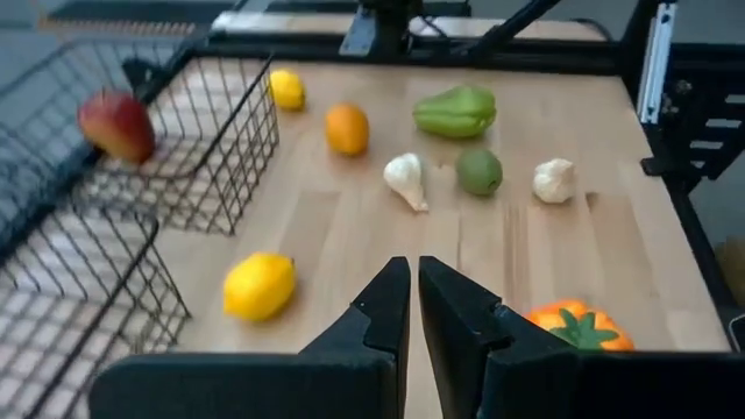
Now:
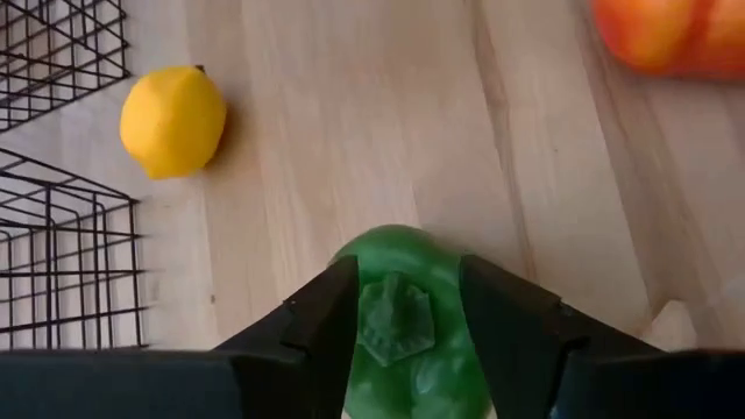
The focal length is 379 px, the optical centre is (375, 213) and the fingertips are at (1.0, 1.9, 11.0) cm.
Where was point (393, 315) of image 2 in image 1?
out of view
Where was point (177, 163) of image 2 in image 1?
[251, 312]
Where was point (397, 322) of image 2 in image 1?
out of view
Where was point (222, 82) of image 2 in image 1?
[298, 267]
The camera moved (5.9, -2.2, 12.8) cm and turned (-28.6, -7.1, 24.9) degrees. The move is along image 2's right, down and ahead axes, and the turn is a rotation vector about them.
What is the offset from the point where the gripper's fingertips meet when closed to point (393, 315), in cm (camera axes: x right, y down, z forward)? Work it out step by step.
Same point in image 1: out of view, so can't triangulate
Depth ≈ 11.8 cm
Right of the camera = (x - centre x) × depth / focal length = (393 - 375) × 11.8 / 379 = 0.6 cm
Down from the camera = (y - centre y) × depth / focal length = (315 - 213) × 11.8 / 379 = 3.2 cm
Offset = (right, down, depth) - fingertips = (0.6, 3.2, 11.8) - (1.0, 1.9, 11.0) = (-0.4, 1.3, 0.8) cm
Is that point where the fingertips would close? maybe
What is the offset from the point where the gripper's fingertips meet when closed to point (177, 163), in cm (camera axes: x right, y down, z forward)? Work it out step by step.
Same point in image 1: (251, 312)
Lens distortion: small
Corrected for the turn = (251, 312) rotated by (28.6, 7.1, -24.9) degrees = (313, 156)
Parallax in x = 313 - 177 = 136 px
Pixels from centre = 313 - 375 = -62 px
Depth = (focal length × move right - pixels from centre × move ahead) / parallax = (379 × 5.9 - (-62) × 12.8) / 136 = (2236.1 - (-793.6)) / 136 = 3029.7 / 136 = 22.3 cm
Right of the camera ≈ -11.8 cm
Down from the camera ≈ -3.0 cm
Offset = (right, down, depth) - fingertips = (-11.8, -3.0, 22.3) - (1.0, 1.9, 11.0) = (-12.8, -4.9, 11.3) cm
Is that point where the fingertips would close? no
